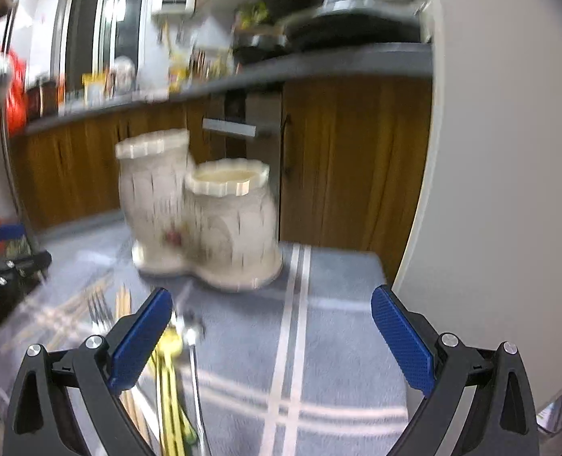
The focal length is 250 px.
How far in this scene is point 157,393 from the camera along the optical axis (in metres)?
0.15

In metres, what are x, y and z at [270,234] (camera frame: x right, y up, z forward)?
(-0.010, -0.007, 0.241)

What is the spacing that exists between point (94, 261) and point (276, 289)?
27.6 centimetres

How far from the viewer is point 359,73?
0.34m

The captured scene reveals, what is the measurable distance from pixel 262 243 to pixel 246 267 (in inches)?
1.07

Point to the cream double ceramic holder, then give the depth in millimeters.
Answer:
(200, 210), 203 millimeters

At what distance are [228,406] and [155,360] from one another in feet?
0.25

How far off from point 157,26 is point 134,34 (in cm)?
25.2

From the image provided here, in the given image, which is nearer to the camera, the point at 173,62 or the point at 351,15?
the point at 351,15

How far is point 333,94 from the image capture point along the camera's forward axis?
0.43 m

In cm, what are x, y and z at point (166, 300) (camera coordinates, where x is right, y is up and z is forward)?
(-5.1, -3.3, 10.0)

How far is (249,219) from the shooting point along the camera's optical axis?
8.50 inches

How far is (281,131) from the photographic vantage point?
0.60 metres

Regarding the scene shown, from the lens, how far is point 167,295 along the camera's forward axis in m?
0.10

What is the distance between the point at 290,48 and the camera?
42.2 cm

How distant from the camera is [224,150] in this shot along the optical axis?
94.1cm

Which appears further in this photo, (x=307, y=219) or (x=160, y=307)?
(x=307, y=219)

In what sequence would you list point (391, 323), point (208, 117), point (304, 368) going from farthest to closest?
1. point (208, 117)
2. point (304, 368)
3. point (391, 323)
